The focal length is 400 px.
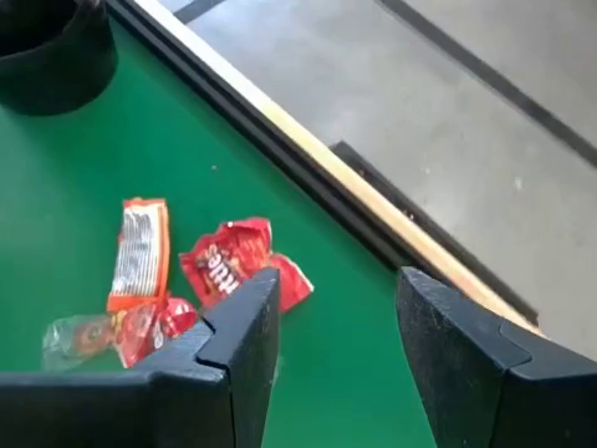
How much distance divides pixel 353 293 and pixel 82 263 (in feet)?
0.651

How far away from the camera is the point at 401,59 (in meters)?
1.434

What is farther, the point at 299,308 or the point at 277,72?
the point at 277,72

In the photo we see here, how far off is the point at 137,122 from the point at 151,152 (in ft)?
0.106

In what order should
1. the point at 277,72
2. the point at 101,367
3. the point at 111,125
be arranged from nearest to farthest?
1. the point at 101,367
2. the point at 111,125
3. the point at 277,72

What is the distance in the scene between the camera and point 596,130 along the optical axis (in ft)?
4.463

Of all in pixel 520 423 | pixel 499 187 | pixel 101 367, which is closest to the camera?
pixel 520 423

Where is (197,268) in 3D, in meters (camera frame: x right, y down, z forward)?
(-0.072, 0.031, 0.290)

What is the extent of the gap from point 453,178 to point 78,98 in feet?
3.781

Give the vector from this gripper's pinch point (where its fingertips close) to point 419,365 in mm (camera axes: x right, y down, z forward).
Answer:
(13, 14, -19)

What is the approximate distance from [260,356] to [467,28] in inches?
68.77

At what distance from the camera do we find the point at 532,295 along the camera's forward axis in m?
1.137

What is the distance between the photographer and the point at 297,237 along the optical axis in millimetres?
309

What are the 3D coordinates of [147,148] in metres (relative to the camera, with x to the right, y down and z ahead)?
(-0.123, -0.062, 0.332)

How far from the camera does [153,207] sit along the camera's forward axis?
29.6cm

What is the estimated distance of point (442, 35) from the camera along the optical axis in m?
1.487

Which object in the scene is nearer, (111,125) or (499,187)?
(111,125)

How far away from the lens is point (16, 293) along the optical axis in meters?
0.287

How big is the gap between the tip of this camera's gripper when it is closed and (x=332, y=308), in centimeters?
18.7

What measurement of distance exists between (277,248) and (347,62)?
1.271 meters

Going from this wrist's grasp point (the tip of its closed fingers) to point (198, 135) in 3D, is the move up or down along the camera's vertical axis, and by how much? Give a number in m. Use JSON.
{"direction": "up", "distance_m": 0.092}

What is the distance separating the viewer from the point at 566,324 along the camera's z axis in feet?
3.643

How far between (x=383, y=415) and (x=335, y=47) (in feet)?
4.588

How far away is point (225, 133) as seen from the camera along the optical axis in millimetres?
340

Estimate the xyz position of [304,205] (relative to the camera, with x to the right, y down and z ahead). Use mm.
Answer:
(5, -14, 319)

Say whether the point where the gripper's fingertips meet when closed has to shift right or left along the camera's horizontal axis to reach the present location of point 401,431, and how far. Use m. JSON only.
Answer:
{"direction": "right", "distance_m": 0.054}
